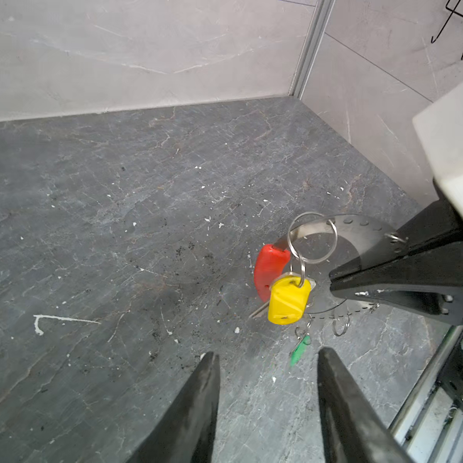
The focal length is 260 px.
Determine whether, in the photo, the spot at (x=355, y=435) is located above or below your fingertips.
below
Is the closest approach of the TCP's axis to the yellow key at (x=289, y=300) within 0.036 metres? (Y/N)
Y
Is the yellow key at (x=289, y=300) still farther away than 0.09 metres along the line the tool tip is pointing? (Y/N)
N
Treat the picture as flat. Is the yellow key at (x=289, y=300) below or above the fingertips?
above
